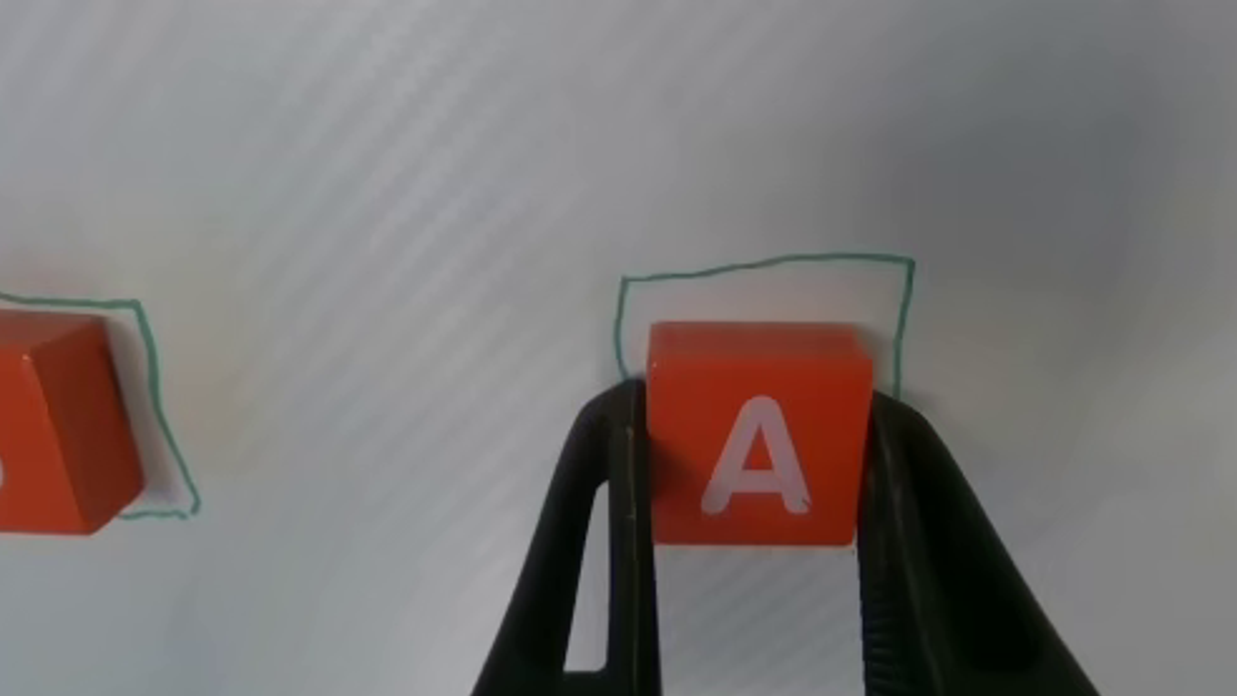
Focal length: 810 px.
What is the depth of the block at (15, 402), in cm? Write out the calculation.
True size ≈ 3.1 cm
Edges: (15, 310), (15, 531)
Apparent size = 531 − 310 = 221 px
Distance = focal length × true size / apparent size = 810 × 3.1 / 221 = 11.4 cm
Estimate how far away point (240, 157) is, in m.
0.108
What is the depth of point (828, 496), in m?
0.115
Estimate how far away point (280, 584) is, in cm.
13.8
